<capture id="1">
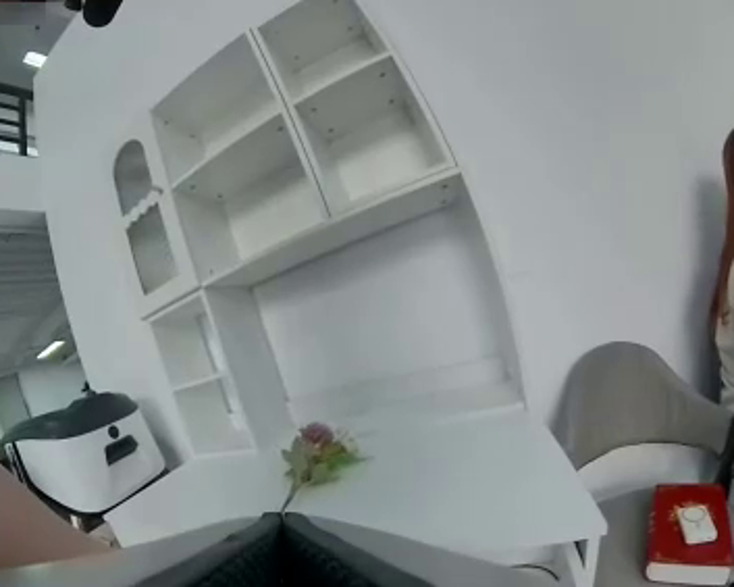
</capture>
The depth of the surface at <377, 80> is seventy-six centimetres.
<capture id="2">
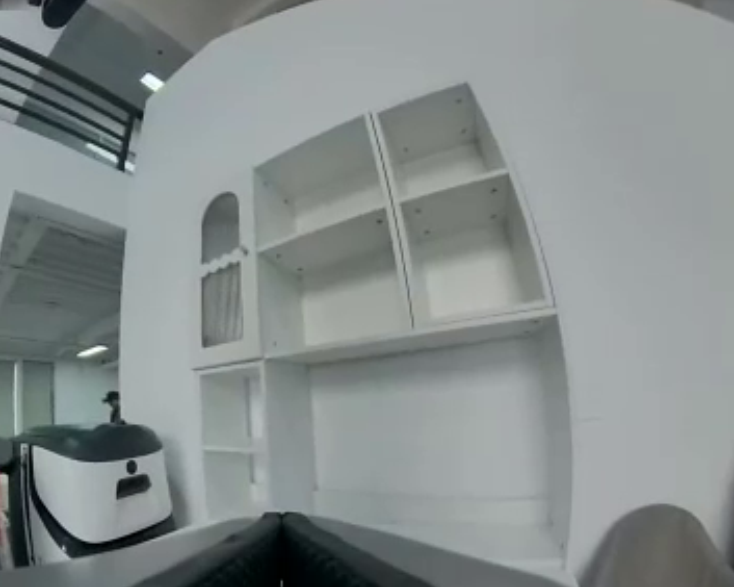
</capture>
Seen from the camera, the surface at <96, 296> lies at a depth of two hundred eighty centimetres.
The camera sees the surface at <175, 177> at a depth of one hundred sixty-four centimetres.
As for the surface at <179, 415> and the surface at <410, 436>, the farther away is the surface at <179, 415>.
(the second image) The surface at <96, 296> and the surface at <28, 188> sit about two hundred ten centimetres from each other.
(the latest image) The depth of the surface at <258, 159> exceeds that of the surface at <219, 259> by forty-three centimetres.
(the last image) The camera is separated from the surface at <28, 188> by one hundred nineteen centimetres.
